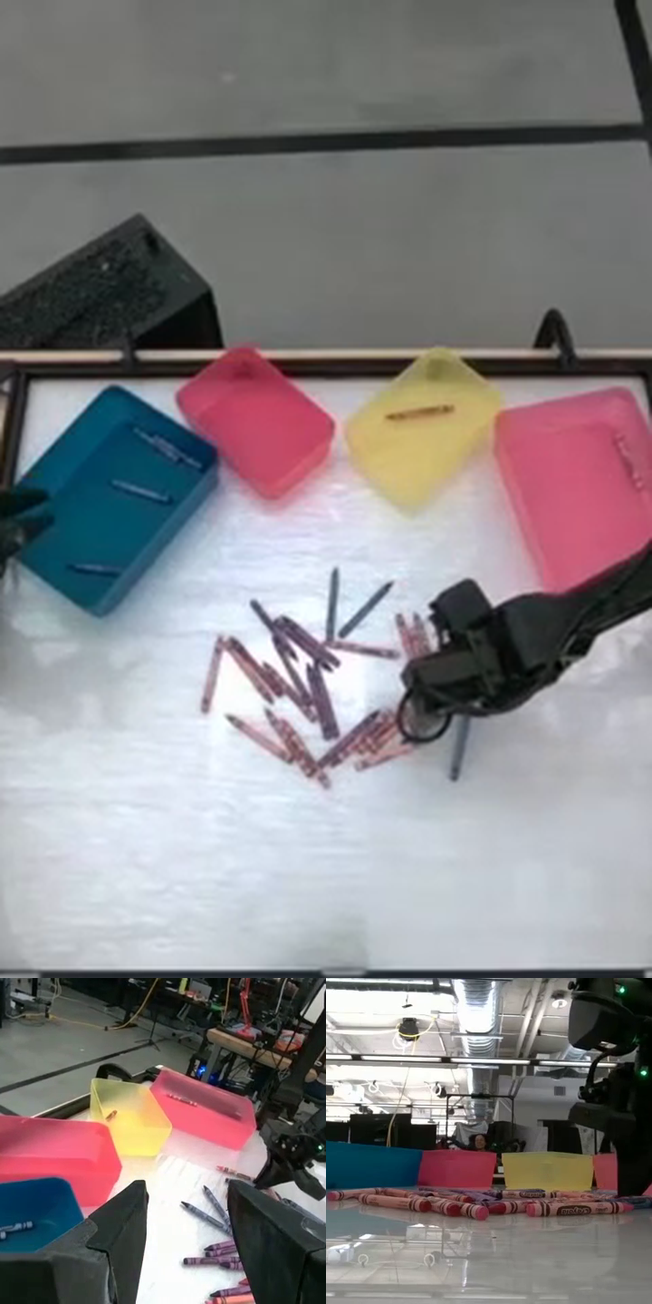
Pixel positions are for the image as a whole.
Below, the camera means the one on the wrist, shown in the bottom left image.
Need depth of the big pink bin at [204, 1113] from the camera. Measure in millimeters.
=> 647 mm
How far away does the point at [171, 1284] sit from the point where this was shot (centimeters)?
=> 34.2 cm
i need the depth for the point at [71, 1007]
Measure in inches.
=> 144.5 in
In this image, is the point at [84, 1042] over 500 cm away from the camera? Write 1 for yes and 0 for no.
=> 0
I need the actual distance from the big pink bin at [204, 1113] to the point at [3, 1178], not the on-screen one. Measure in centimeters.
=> 43.2 cm
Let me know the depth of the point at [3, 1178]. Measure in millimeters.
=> 328 mm
